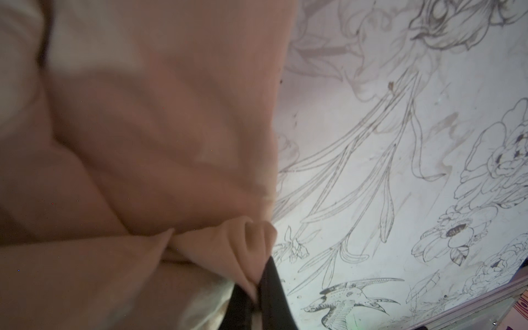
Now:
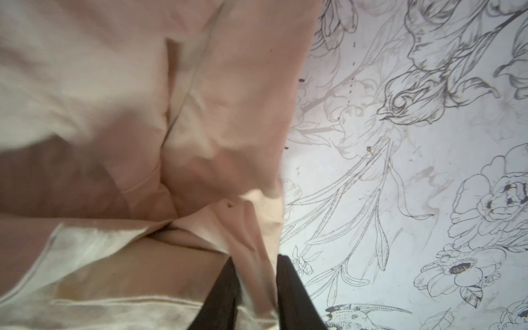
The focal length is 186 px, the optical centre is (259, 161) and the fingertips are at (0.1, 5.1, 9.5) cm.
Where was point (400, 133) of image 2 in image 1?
[431, 63]
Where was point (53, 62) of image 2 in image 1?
out of view
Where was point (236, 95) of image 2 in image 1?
out of view
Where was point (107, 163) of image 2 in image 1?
out of view
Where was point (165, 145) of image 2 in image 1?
[48, 60]
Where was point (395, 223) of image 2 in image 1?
[405, 187]
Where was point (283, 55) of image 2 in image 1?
out of view
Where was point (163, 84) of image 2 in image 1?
out of view
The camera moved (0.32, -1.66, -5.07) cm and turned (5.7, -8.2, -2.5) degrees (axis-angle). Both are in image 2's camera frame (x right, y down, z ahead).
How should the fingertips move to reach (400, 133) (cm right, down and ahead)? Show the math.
Match in image 1: (431, 63)
Lens distortion: small
Corrected for the turn = (431, 63) rotated by (-5.7, 8.2, 2.5) degrees = (482, 81)
Disparity in x = 482 − 400 = 82 px
Pixels from centre = 482 − 259 = 223 px
Depth = (focal length × move right − pixels from centre × move ahead) ÷ disparity = (186 × 0.32 − 223 × (-5.07)) ÷ 82 = (59.52 − (-1130.61)) ÷ 82 = 1190.13 ÷ 82 = 14.5 cm
Right of the camera ≈ 11.0 cm
Down from the camera ≈ -2.0 cm
From the fingertips = (right, down, depth) − fingertips = (11.0, -2.0, 14.5) − (0.1, 5.1, 9.5) = (10.9, -7.1, 5.0) cm
Between the fingers? no
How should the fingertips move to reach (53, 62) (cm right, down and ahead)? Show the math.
Match in image 1: out of view, so can't triangulate
Estimated depth ≈ 8.8 cm
Right of the camera ≈ -9.8 cm
Down from the camera ≈ -4.4 cm
From the fingertips = (right, down, depth) − fingertips = (-9.8, -4.4, 8.8) − (0.1, 5.1, 9.5) = (-9.9, -9.5, -0.7) cm
Between the fingers? no
